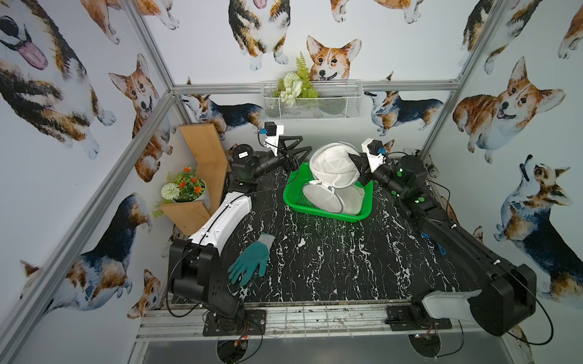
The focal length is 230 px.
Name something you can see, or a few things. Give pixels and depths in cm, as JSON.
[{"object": "green work glove", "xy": [254, 254], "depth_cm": 91.1}, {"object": "wooden shelf", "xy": [205, 145], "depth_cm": 105.0}, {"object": "white artificial flowers with fern", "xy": [293, 86], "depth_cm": 80.6}]
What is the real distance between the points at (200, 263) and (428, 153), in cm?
121.4
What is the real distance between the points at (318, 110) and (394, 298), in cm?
78.4
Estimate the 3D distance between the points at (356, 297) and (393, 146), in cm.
79.6
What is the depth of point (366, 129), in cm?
114.4
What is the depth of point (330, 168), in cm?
69.8
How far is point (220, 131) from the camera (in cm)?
113.0
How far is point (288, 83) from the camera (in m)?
0.826
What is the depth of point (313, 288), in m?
0.824
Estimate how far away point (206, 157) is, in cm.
112.1
